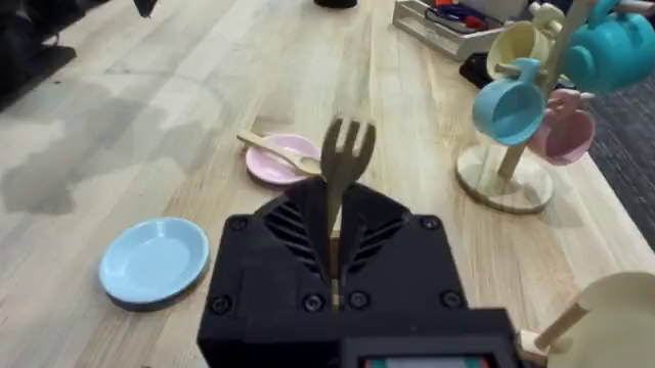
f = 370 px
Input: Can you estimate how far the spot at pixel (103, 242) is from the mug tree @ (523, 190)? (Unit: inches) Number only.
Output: 15.5
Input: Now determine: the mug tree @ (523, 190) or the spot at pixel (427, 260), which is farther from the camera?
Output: mug tree @ (523, 190)
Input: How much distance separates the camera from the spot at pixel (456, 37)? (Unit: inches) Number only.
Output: 23.4
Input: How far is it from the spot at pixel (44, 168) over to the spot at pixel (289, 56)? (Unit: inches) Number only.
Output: 14.1
